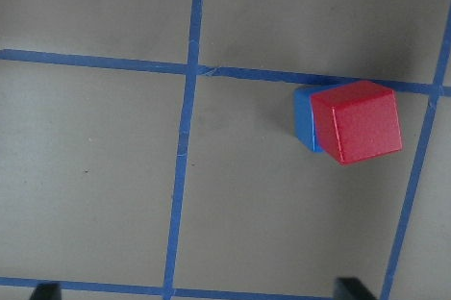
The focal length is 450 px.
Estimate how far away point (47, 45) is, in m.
0.410
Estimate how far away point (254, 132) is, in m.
0.436
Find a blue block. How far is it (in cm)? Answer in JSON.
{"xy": [304, 113], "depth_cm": 40.3}
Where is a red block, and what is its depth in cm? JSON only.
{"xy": [355, 114], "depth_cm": 33.6}
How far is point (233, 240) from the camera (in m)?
0.465
